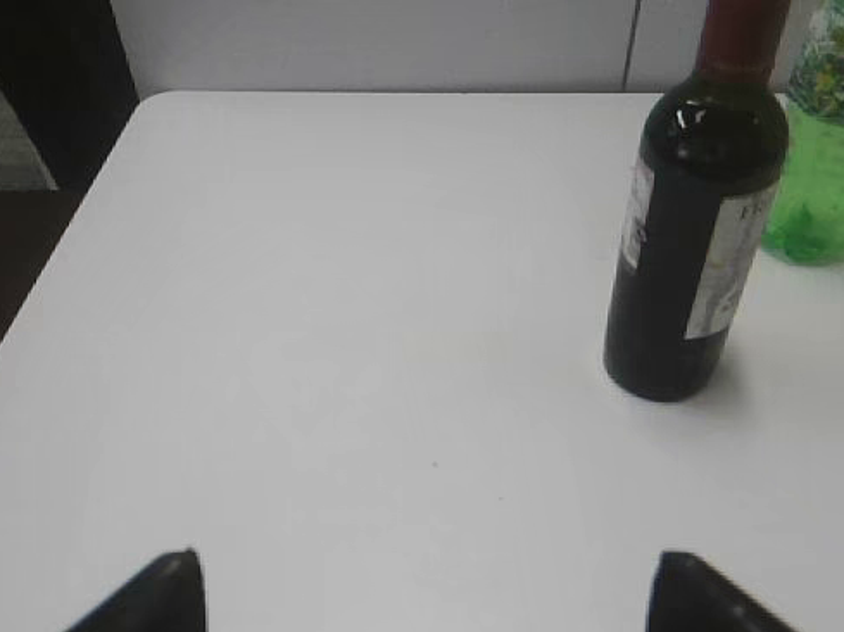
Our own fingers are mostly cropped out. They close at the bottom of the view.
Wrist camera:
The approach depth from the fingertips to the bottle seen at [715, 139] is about 243mm.
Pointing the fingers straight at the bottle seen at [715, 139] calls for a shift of 116mm right and 47mm up.
